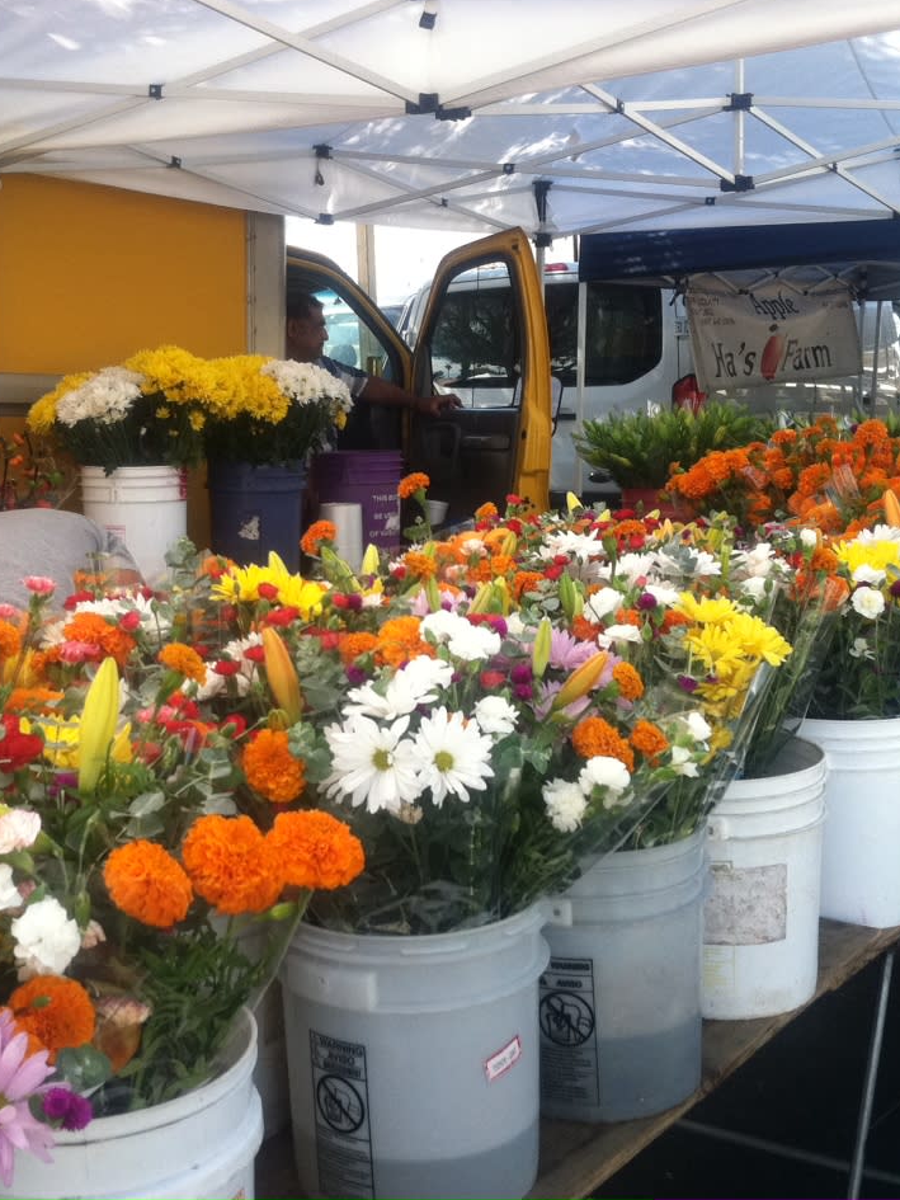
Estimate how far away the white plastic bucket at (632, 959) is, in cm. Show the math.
Opposite edges: (624, 851), (619, 1122)
Actual size ≈ 25.7 cm
Size in the image = sqrt((624 - 619)^2 + (1122 - 851)^2) = 271 px
Focal length ≈ 1330 px
Distance = focal length * actual size / size in the image = 1330 * 25.7 / 271 = 126.1 cm
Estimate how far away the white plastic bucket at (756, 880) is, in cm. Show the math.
Opposite edges: (791, 738), (779, 1015)
Actual size ≈ 30.4 cm
Size in the image = sqrt((791 - 779)^2 + (1015 - 738)^2) = 277 px
Distance = focal length * actual size / size in the image = 1330 * 30.4 / 277 = 146.0 cm
